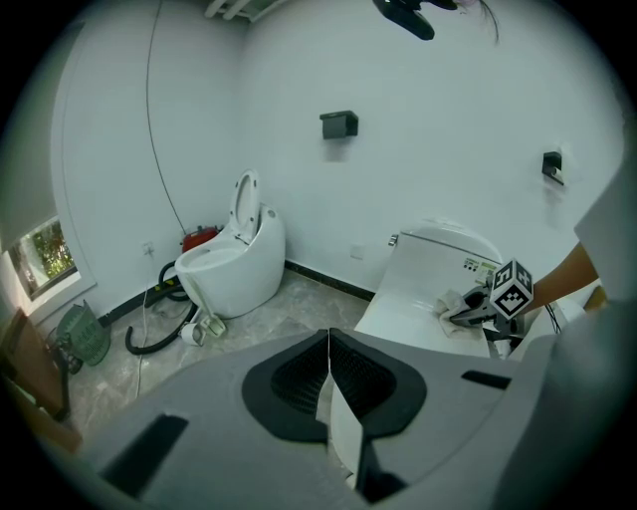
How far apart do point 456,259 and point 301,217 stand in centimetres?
92.2

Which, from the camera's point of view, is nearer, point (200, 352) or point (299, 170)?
point (200, 352)

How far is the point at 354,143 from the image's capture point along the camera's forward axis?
678 mm

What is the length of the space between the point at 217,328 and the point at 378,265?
999 millimetres

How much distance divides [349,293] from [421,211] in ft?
2.329

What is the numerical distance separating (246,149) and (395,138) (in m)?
1.166

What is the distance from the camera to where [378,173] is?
68.7cm

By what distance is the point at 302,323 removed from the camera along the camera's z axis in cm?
84.2

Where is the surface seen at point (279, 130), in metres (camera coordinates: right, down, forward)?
(-0.301, -0.854, 0.847)

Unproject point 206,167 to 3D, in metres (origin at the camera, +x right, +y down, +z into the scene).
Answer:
(-0.963, -0.720, 0.963)

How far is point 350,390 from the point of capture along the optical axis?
0.258 feet

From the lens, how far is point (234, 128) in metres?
0.999

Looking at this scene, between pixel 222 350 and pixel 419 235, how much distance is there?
3.393ft

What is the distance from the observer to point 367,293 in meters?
0.989

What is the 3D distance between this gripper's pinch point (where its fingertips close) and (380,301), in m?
0.336

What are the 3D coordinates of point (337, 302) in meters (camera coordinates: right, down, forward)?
(0.104, 0.329, 1.002)

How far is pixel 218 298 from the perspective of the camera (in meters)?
0.667

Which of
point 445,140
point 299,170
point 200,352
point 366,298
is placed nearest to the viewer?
point 445,140

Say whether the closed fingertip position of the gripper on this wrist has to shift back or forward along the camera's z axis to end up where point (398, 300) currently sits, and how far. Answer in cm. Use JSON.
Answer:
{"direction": "forward", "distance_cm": 28.4}

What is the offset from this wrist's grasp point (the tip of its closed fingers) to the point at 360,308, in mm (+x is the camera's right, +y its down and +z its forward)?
(247, 308, 851)

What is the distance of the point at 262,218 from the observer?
0.764 m

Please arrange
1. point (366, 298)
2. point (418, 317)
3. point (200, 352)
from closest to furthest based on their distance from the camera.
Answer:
point (418, 317)
point (200, 352)
point (366, 298)

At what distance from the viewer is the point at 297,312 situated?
91.1cm

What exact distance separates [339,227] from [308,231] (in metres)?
0.255

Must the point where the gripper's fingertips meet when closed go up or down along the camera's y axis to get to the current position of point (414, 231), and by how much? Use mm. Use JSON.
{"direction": "up", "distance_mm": 129}

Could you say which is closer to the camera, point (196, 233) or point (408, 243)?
point (408, 243)

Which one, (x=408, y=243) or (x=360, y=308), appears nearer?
(x=408, y=243)
